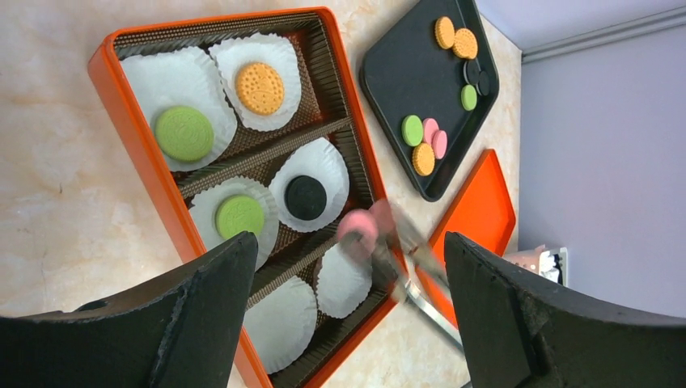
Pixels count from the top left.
Input: If the camera were pointing due south, would the pink cookie located at x=439, y=141 be west or east of the orange cookie located at x=260, y=93?
Output: West.
Input: If the photo is revealed on screen with a downward wipe, which of the black cookie located at x=306, y=193 or the green cookie located at x=184, y=133 shows up first?
Output: The green cookie.
Input: If the black cookie located at x=306, y=193 is nudged a bit to the left in the camera view, does the horizontal gap between it and the pink cookie located at x=439, y=141 shrink?
Output: No.
Input: If this photo is mirrored horizontally, which side of the green cookie located at x=184, y=133 will the black cookie located at x=306, y=193 be on, left or right?
Output: Left.
